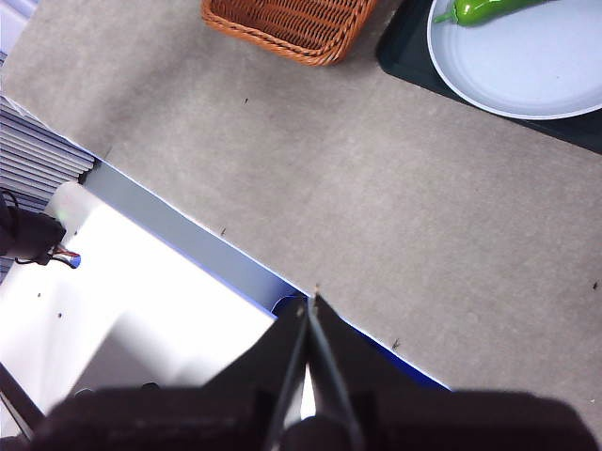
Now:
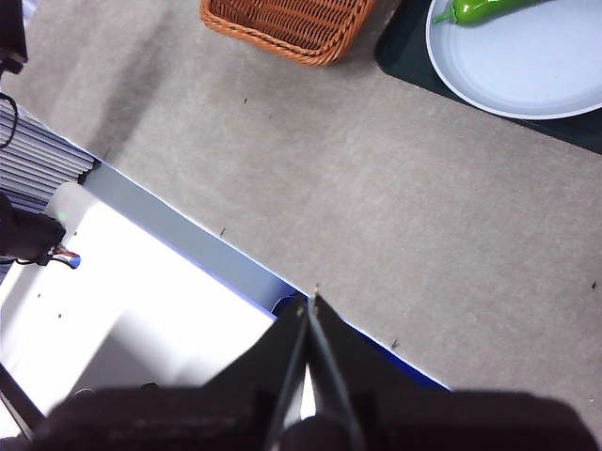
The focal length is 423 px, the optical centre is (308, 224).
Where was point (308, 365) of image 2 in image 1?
on the gripper
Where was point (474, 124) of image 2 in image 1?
[475, 124]
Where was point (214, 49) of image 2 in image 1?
[215, 49]
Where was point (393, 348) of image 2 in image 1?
[394, 348]
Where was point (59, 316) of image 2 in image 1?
[59, 315]
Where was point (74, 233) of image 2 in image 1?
[75, 233]
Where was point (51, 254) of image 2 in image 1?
[51, 253]
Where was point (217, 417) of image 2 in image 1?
on the gripper
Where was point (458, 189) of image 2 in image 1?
[459, 189]
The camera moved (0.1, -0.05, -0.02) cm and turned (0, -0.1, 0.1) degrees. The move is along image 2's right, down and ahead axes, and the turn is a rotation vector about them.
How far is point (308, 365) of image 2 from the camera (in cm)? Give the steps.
Match in image 1: it moves with the camera, so can't triangulate
Depth: about 11.9 cm
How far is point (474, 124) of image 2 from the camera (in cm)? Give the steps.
Match in image 1: (475, 124)
Lens distortion: small
Corrected for the turn = (475, 124) rotated by (0, 0.1, -0.1) degrees = (476, 124)
Disparity in x = 476 - 474 = 2 px, too small to triangulate
Depth: about 38.9 cm
